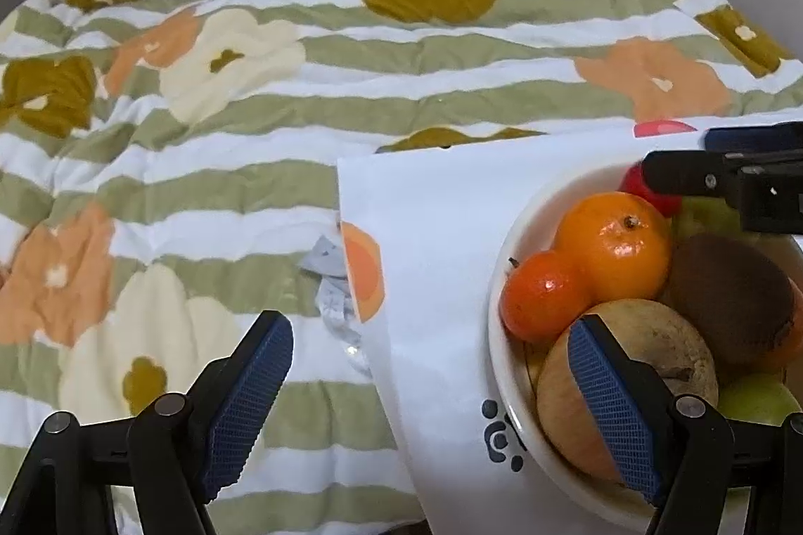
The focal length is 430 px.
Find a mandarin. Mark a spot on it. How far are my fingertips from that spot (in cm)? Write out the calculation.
Where the fingertips would meet: pixel (430, 317), depth ≈ 13.1 cm
Mandarin: pixel (541, 294), depth ≈ 15.2 cm
Forward = object depth - fingertip depth = 15.2 - 13.1 = 2.1 cm
Right of the fingertips ≈ 4.0 cm
Down from the fingertips ≈ -0.2 cm
Straight-line distance = sqrt(forward^2 + right^2 + down^2) = sqrt(2.1^2 + 4.0^2 + (-0.2)^2) = 4.5 cm
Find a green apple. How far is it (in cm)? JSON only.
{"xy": [758, 403], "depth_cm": 12.3}
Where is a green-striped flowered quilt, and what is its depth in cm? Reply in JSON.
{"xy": [294, 55], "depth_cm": 61.6}
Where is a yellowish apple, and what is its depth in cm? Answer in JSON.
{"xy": [674, 351], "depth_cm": 13.0}
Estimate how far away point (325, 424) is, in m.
0.38
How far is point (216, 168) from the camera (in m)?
0.52
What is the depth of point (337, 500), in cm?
38.5
